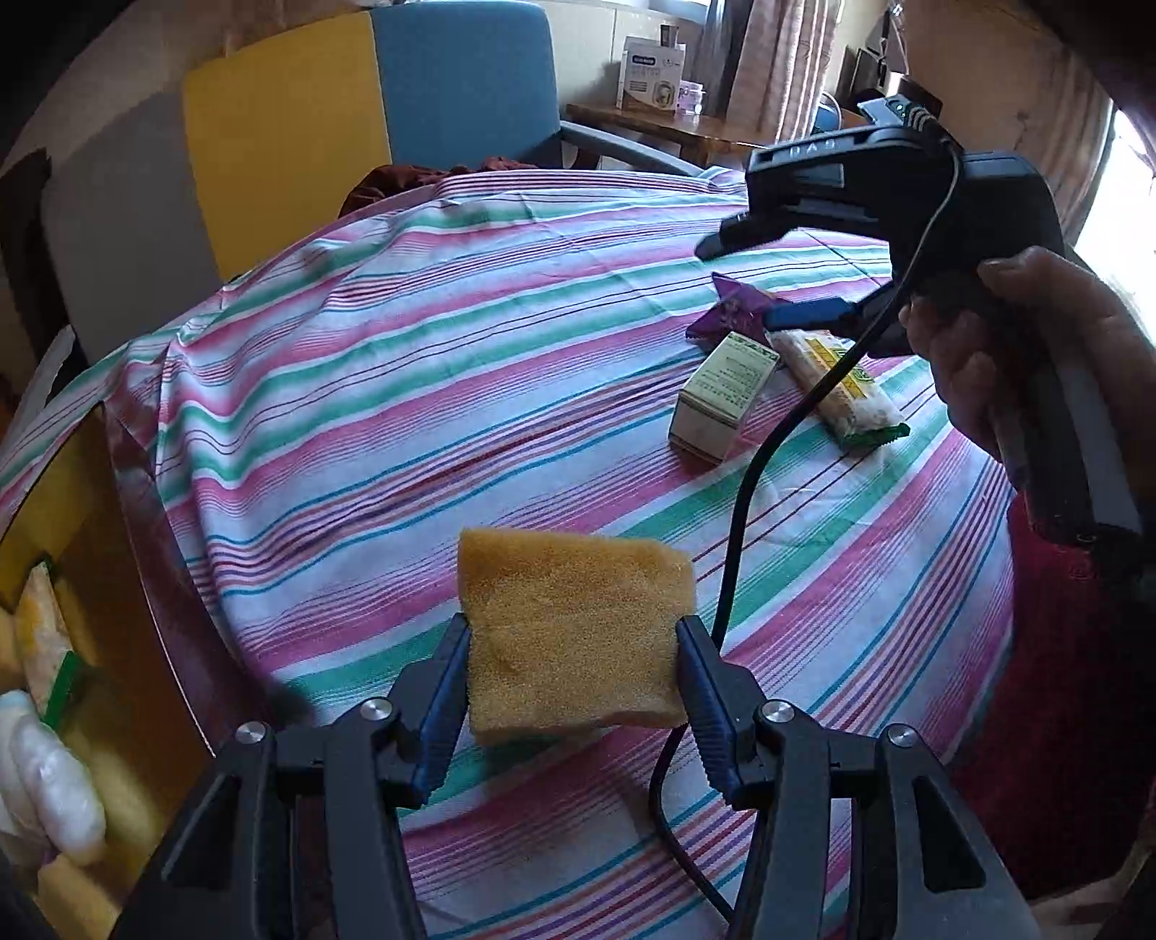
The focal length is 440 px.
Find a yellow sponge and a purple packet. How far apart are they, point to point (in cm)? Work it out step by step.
Yellow sponge: at (571, 618), depth ≈ 11.2 cm
Purple packet: at (740, 308), depth ≈ 24.0 cm
Difference across the image ≈ 18.2 cm
Depth difference = 24.0 - 11.2 = 12.8 cm
Straight-line distance = sqrt(difference across the image^2 + depth difference^2) = sqrt(18.2^2 + 12.8^2) = 22.3 cm
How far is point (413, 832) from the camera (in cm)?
10.5
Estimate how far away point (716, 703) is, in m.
0.078
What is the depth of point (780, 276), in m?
0.333
